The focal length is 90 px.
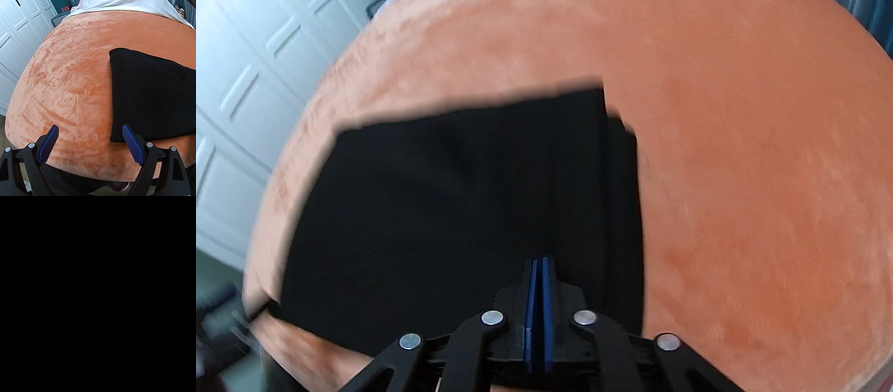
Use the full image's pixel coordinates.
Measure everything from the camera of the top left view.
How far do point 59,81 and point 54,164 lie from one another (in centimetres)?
24.8

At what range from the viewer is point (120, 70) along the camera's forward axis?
227 millimetres

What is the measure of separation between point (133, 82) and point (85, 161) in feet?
0.677

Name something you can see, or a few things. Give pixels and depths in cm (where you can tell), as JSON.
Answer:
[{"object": "orange plush bed cover", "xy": [75, 72], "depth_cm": 28.7}, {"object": "white sheet", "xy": [128, 5]}, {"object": "black pants", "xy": [155, 96], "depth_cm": 18.2}]

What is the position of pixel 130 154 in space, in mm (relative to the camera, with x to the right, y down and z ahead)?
(71, 117, 162)

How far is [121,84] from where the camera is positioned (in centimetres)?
21.2

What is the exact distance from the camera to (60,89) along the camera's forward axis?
0.869 ft

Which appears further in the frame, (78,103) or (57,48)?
(57,48)

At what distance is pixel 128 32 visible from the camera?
13.97 inches

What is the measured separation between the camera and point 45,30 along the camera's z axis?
109.3 cm

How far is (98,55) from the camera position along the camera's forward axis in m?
0.305

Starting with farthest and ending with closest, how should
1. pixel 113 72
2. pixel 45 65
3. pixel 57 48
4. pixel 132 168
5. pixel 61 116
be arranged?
pixel 57 48 > pixel 45 65 > pixel 113 72 > pixel 61 116 > pixel 132 168

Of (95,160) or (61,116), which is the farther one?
(61,116)

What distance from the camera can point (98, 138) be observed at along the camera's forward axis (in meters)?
0.186

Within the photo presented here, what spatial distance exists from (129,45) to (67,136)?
0.365 metres

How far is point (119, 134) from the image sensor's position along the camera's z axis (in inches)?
6.55

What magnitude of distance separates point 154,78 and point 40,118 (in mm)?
327

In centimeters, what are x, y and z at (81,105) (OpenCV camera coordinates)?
(-4.2, 1.9, 22.8)
